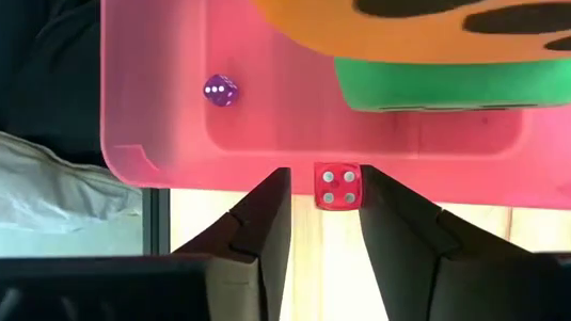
So to get the tiny purple die @ <220, 90> to the small red die @ <336, 176>, are we moving it closer to the camera or farther from the camera?
closer
In the image, should the tiny purple die @ <220, 90> move up or down to reach the small red die @ <336, 176>?
down
Someone wants to drag the tiny purple die @ <220, 90> to the small red die @ <336, 176>. Do they drag it right or left in the picture?
right
Is the tiny purple die @ <220, 90> narrow enough to fit between gripper fingers that open to 30 mm? (Y/N)
Y
